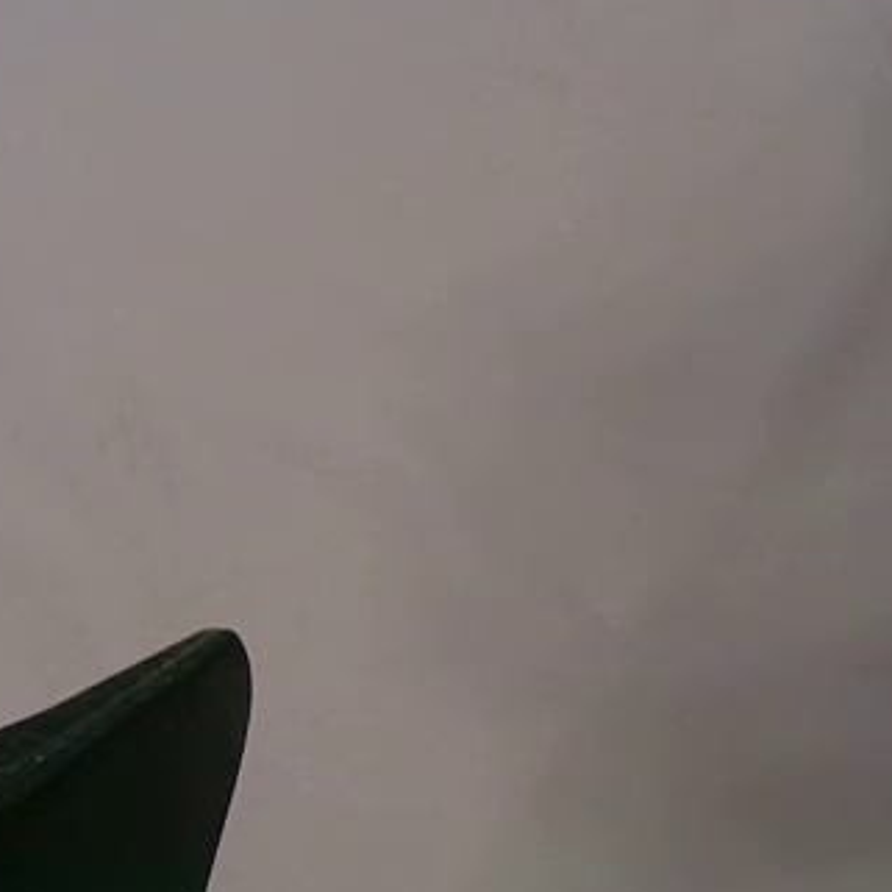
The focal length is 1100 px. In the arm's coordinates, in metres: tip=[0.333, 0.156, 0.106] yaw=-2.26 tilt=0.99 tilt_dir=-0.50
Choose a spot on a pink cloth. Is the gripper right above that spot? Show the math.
Pink cloth: at (484, 273)
Spot straight below the gripper: (682, 628)
Offset right in the picture ≈ -0.048 m
Offset up in the picture ≈ 0.087 m
Picture right, in the arm's axes = (cos(yaw), sin(yaw)) = (cos(-2.26), sin(-2.26)) = (-0.636, -0.772)
Picture up, in the arm's axes = (-sin(yaw), cos(yaw)) = (0.772, -0.636)
Move = offset right * picture right + offset up * picture up = -0.048 * (-0.636, -0.772) + 0.087 * (0.772, -0.636) = (0.098, -0.018) m
New position = tip + move = (0.333, 0.156) + (0.098, -0.018) = (0.431, 0.138) m
Distance to move = sqrt(0.098^2 + (-0.018)^2) = 0.100 m
Lined up (within 0.02 m)? 0.100 >= 0.02, so no
